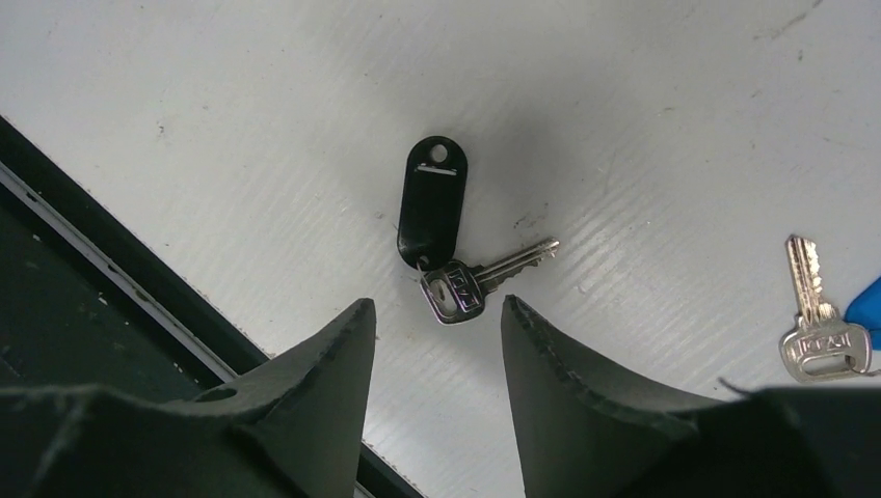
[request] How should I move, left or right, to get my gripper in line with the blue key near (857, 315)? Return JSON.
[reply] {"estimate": "right"}
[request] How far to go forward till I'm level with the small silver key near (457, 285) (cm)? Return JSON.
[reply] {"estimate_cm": 1.4}
